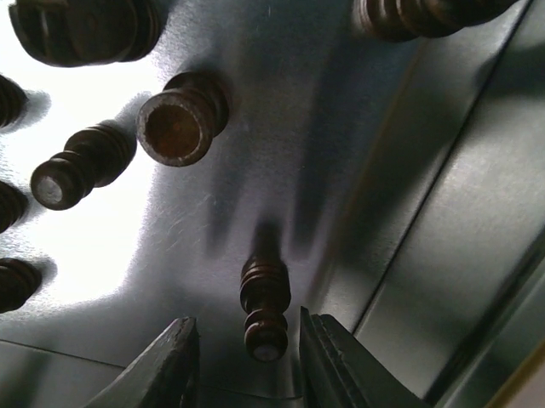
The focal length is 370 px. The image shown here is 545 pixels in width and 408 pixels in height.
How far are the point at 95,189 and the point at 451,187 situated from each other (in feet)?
0.32

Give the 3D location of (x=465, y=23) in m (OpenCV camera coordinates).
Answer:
(0.028, -0.027, 0.055)

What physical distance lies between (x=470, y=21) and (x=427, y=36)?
0.50 inches

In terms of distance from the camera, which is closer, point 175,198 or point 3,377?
point 175,198

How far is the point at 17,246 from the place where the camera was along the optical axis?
107mm

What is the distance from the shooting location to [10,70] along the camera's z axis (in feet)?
0.29

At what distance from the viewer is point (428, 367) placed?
0.279 feet

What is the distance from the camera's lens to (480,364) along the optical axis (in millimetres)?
70

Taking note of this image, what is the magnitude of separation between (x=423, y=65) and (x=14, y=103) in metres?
0.10

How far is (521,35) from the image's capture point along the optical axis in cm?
8.8

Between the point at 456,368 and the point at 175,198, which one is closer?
the point at 456,368

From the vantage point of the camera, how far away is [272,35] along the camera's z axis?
0.285 ft

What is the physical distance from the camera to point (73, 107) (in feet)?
0.30

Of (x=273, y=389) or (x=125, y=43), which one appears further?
(x=273, y=389)

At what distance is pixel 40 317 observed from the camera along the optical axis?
11.8 cm

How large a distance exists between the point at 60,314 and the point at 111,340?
0.063ft

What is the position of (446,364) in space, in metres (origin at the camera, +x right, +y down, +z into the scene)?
(0.037, 0.034, 0.080)

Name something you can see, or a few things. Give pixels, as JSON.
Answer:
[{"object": "tin wall", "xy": [483, 195]}]
